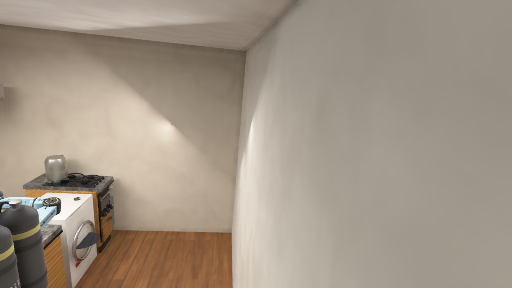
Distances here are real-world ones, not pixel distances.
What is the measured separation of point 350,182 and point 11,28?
421.9 cm

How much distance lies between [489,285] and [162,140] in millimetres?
3680

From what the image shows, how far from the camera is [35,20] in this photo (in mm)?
2282

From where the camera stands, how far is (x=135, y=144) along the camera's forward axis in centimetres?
355.5

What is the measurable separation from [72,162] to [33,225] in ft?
9.141

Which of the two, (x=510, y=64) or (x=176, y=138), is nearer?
(x=510, y=64)

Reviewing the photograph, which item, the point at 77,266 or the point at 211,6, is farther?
the point at 77,266

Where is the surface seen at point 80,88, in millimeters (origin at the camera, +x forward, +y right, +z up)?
(3291, -2214, 700)

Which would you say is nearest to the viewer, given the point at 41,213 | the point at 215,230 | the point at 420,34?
the point at 420,34

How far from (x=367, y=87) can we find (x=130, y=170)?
3802 mm

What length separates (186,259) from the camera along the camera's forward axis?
3.429 metres

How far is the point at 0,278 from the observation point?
3.385 feet

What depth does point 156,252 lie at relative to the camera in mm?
3501

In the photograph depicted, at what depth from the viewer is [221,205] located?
3938 mm

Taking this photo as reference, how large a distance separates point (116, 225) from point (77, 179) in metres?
0.953

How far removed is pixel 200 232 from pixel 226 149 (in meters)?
1.390

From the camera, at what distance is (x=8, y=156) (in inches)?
135.08

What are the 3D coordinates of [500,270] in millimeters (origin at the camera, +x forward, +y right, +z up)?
(198, 186, -96)

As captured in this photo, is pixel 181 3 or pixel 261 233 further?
pixel 261 233

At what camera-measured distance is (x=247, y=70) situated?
9.748ft

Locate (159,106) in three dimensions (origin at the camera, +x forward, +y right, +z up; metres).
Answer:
(3.449, -1.276, 0.496)

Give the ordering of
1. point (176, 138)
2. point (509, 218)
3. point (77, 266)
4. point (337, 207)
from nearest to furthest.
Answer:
point (509, 218), point (337, 207), point (77, 266), point (176, 138)

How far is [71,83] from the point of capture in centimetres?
326.5
